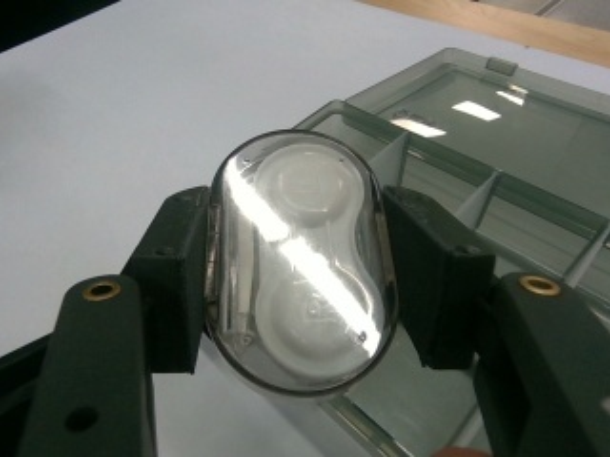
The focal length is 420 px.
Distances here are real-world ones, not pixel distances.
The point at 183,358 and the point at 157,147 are 241 millimeters apart.
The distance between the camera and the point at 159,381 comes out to 182 millimeters.
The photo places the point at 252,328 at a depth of 87 millimeters.
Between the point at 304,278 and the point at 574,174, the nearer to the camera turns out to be the point at 304,278.
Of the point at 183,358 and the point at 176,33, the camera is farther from the point at 176,33.
